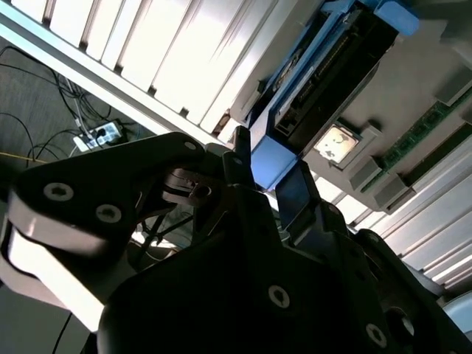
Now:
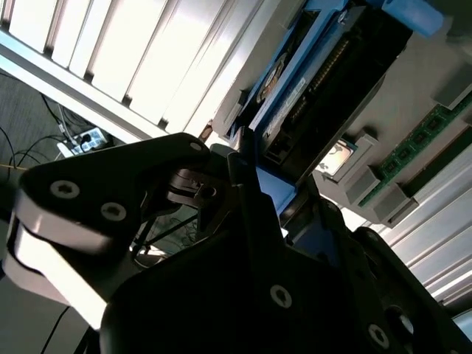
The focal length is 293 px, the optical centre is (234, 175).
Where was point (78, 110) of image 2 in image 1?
[107, 99]
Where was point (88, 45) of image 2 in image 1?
[119, 40]
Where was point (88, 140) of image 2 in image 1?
[103, 134]
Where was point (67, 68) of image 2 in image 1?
[99, 61]
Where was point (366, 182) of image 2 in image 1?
[369, 170]
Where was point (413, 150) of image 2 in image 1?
[412, 141]
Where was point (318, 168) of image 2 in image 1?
[324, 156]
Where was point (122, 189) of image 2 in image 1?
on the gripper
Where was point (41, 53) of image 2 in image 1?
[77, 47]
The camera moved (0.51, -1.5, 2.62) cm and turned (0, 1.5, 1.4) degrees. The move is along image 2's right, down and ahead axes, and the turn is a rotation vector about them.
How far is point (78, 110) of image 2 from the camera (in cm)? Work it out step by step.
Same point in image 1: (107, 99)
Lens distortion: small
With the camera's turn undone = (107, 99) rotated by (0, -1.5, -1.4) degrees = (96, 101)
Shift in x = 96 - 78 = 18 px
Pixels from centre = 96 - 234 = -138 px
Depth = (focal length * move right - pixels from centre * move ahead) / shift = (293 * 0.51 - (-138) * 2.62) / 18 = (149.43 - (-361.56)) / 18 = 510.99 / 18 = 28.4 cm
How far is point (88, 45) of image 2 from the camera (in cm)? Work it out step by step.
Same point in image 1: (119, 40)
Lens distortion: small
With the camera's turn undone = (119, 40) rotated by (0, -1.5, -1.4) degrees = (107, 42)
Shift in x = 107 - 88 = 19 px
Pixels from centre = 107 - 234 = -127 px
Depth = (focal length * move right - pixels from centre * move ahead) / shift = (293 * 0.51 - (-127) * 2.62) / 19 = (149.43 - (-332.74)) / 19 = 482.17 / 19 = 25.4 cm
